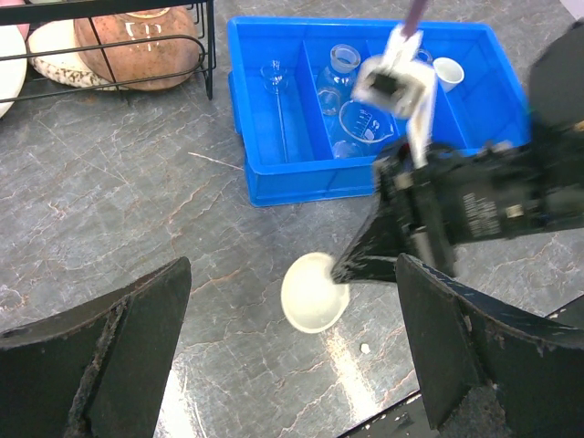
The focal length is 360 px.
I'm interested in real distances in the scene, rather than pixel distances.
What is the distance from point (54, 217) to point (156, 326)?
1.037ft

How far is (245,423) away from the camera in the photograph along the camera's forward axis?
320 mm

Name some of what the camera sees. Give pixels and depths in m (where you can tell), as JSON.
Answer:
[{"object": "small white dish", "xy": [316, 292], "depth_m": 0.300}, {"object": "glass flask", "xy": [343, 67]}, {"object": "beaker", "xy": [364, 123]}, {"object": "tiny white crumb", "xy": [366, 347], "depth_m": 0.365}, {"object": "thin tube", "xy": [277, 92], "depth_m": 0.454}, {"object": "blue tray", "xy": [310, 183], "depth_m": 0.367}]

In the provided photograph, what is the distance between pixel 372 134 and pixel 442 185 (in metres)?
0.22

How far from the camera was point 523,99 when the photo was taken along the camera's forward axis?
42.3cm

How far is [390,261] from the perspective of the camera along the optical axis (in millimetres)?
272

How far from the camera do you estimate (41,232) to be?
0.35m

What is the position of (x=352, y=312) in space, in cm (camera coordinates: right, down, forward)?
(5.9, 9.7, 37.6)

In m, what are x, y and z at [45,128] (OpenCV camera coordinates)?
(-0.278, -0.102, 0.390)

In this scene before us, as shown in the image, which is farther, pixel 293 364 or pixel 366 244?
pixel 293 364

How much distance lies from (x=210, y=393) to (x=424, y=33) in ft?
1.57

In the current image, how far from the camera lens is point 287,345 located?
352mm

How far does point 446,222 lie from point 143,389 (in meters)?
0.19

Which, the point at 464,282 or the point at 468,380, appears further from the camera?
the point at 464,282

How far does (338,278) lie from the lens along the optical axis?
299 mm

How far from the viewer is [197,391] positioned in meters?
0.32

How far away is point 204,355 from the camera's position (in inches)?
13.19

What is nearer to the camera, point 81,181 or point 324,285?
point 324,285
